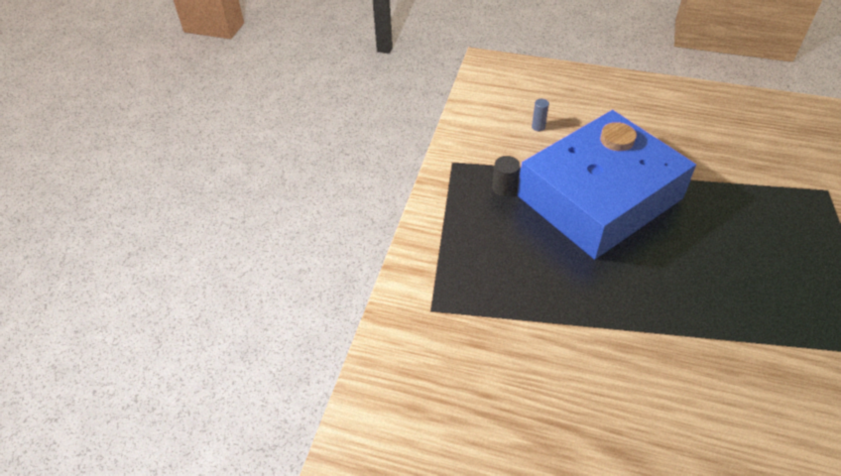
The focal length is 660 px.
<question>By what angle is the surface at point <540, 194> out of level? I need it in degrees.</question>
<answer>about 90 degrees</answer>
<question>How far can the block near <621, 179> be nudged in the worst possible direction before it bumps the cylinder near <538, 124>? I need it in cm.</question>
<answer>about 6.8 cm</answer>
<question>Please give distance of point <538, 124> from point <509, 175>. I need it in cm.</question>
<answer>about 13.3 cm</answer>
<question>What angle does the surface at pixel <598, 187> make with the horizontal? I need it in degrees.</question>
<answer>about 0 degrees</answer>
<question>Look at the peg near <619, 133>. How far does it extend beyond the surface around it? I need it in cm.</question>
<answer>about 1.1 cm</answer>
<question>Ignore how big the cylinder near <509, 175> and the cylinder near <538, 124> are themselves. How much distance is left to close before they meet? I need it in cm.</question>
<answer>about 10.2 cm</answer>
